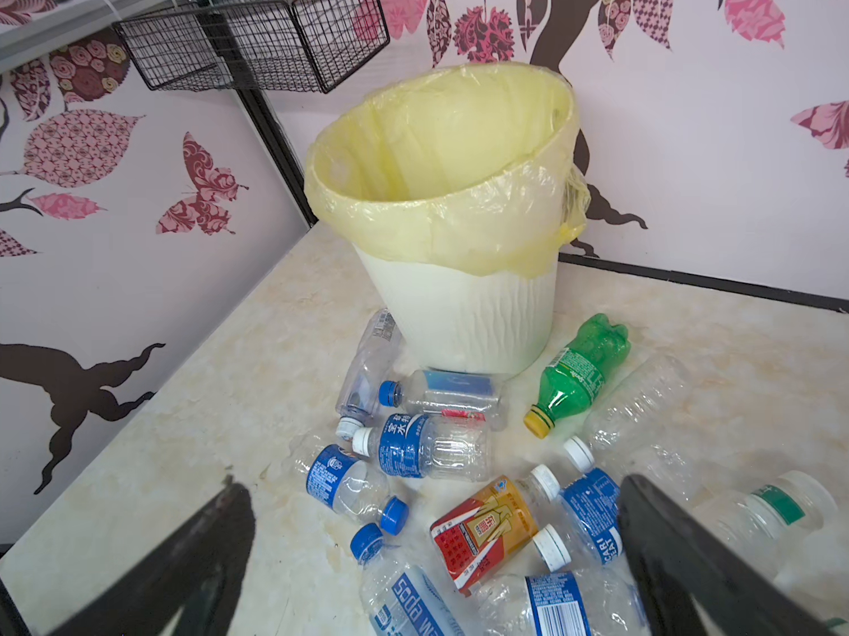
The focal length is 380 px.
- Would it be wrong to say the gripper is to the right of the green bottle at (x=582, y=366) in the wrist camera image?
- yes
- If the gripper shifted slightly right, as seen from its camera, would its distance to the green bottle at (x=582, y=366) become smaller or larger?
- smaller
